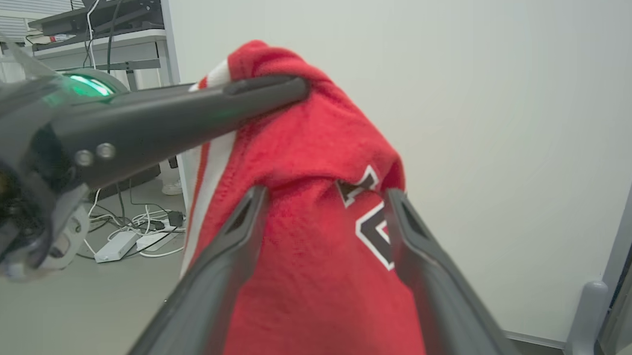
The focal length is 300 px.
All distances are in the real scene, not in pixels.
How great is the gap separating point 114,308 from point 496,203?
3.432ft

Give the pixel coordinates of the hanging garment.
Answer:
(319,280)

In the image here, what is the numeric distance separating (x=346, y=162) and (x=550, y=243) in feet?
2.065

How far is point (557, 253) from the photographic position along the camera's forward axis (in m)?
0.533

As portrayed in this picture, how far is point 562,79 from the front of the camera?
45.3 centimetres

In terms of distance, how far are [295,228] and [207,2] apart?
0.739 metres

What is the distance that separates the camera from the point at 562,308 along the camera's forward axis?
22.02 inches

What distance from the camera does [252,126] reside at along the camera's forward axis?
10.2 cm

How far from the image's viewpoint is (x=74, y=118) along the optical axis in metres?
0.078

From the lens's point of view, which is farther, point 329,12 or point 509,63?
point 329,12

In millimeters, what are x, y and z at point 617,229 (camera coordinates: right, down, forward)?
(538, 93, 481)

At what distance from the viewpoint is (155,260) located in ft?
3.607

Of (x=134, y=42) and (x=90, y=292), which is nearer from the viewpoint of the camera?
(x=134, y=42)

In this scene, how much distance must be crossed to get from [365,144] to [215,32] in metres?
0.704

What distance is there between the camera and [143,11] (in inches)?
31.87

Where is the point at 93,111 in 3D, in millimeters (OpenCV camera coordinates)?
(-60, -18, 81)

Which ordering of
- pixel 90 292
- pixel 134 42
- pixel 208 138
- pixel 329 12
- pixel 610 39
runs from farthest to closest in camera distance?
1. pixel 90 292
2. pixel 134 42
3. pixel 329 12
4. pixel 610 39
5. pixel 208 138

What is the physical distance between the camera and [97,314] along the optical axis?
836mm
